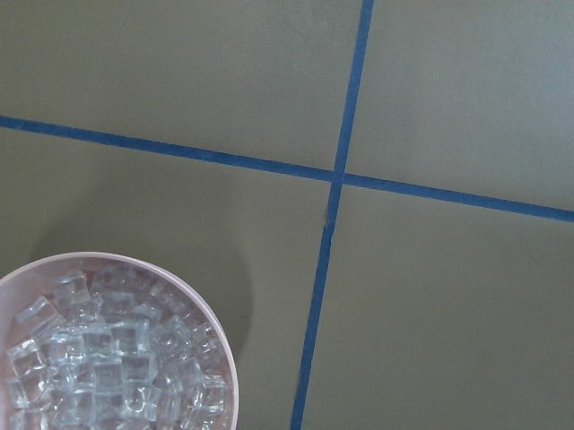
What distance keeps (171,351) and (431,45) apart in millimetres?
348

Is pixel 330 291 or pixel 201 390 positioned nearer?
pixel 201 390

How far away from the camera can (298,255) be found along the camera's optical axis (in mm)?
380

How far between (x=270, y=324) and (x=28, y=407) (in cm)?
20.2

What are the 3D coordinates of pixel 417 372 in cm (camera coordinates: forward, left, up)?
(38.4, -12.0, -14.7)

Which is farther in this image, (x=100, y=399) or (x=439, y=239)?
(x=439, y=239)

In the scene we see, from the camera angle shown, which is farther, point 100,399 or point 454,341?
point 454,341

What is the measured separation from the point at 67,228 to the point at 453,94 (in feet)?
1.223

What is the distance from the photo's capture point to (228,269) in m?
0.379

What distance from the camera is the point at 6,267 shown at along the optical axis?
0.373m

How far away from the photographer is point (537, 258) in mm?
386

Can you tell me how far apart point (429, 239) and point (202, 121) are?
23.5cm

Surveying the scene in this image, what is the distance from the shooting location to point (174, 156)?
1.236ft

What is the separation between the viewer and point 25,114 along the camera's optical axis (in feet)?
1.225

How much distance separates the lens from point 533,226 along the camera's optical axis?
38.5cm

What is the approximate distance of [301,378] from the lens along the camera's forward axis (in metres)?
0.382

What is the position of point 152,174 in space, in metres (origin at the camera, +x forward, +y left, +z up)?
(0.376, 0.123, 0.036)

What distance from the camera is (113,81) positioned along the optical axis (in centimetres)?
37.5

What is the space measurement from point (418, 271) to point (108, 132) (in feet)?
1.020

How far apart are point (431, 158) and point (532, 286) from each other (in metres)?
0.152

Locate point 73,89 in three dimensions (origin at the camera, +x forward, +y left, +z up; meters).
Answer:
(0.374, 0.193, 0.113)
